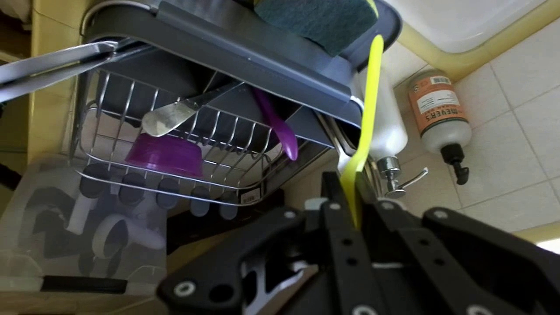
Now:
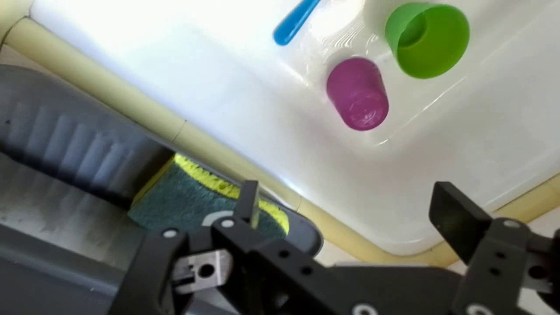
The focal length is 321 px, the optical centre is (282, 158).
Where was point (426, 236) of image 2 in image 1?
[481, 31]
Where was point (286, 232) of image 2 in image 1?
[376, 16]
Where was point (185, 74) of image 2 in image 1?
out of view
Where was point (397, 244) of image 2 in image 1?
[453, 42]
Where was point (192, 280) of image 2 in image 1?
on the gripper
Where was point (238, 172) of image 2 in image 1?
out of view
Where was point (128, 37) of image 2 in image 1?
out of view
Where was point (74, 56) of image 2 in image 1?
out of view
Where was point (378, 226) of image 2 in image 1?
[438, 26]
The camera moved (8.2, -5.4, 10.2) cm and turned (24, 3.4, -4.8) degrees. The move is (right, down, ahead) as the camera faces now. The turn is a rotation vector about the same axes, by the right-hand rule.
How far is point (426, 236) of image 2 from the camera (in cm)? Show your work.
Same point in image 1: (481, 31)
Lens distortion: small
With the camera's turn undone = (481, 31) rotated by (-24, -3.4, 4.8) degrees = (448, 188)
Parallax in y = 188 - 236 = -48 px
Pixels from centre = 188 - 158 = 30 px
Depth = (focal length * move down - pixels from centre * move ahead) / parallax = (321 * (-5.4) - 30 * 10.2) / (-48) = (-1733.4 - 306) / (-48) = -2039.4 / (-48) = 42.5 cm
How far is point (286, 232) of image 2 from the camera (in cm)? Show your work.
Same point in image 1: (376, 16)
Lens distortion: small
With the camera's turn undone = (376, 16) rotated by (-24, -3.4, 4.8) degrees = (354, 166)
Parallax in x = 354 - 286 = 68 px
Pixels from centre = 354 - 282 = 72 px
Depth = (focal length * move right - pixels from centre * move ahead) / parallax = (321 * 8.2 - 72 * 10.2) / 68 = (2632.2 - 734.4) / 68 = 1897.8 / 68 = 27.9 cm
